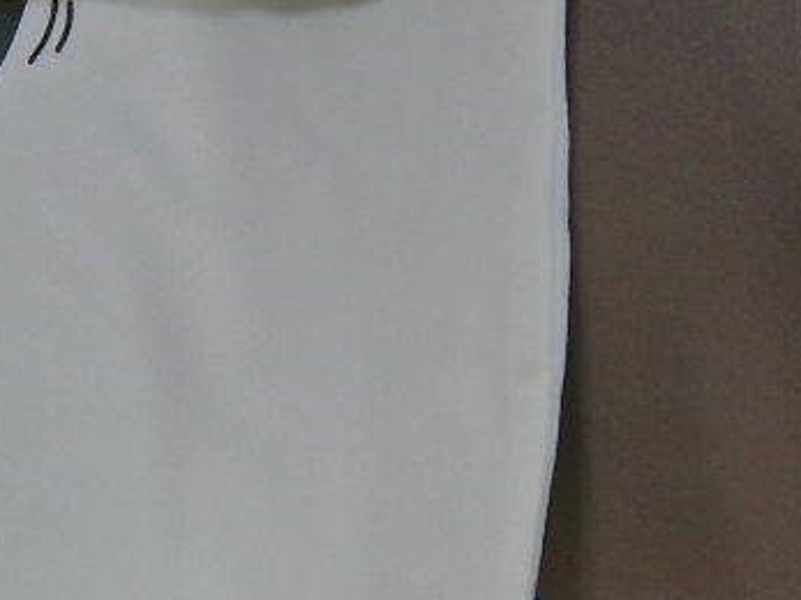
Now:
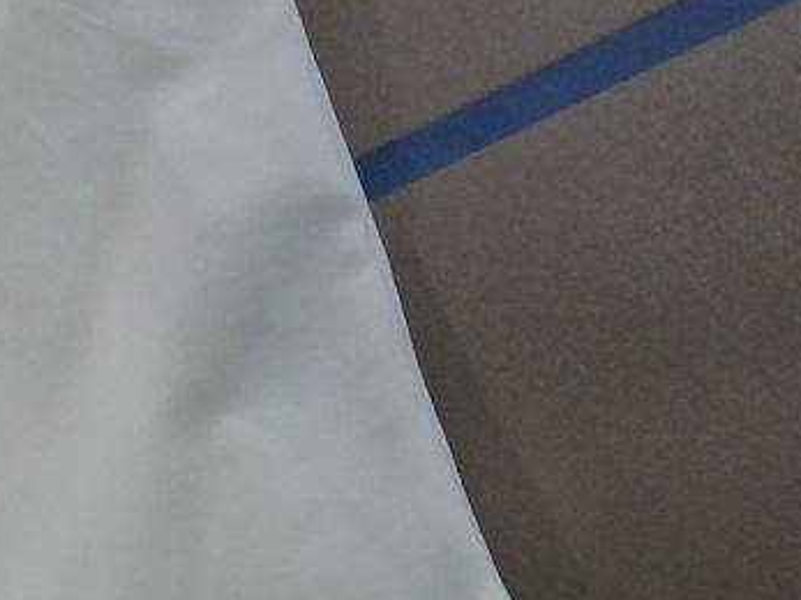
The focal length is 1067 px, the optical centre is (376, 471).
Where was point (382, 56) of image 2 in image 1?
out of view
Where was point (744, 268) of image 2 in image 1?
out of view
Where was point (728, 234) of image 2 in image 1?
out of view
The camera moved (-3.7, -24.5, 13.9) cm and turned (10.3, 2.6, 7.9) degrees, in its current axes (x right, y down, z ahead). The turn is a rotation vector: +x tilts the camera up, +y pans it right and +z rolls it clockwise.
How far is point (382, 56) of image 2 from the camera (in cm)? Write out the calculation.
Same point in image 1: out of view, so can't triangulate
Estimated depth ≈ 21.4 cm
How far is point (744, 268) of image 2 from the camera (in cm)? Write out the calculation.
Same point in image 1: out of view, so can't triangulate
Estimated depth ≈ 18.2 cm
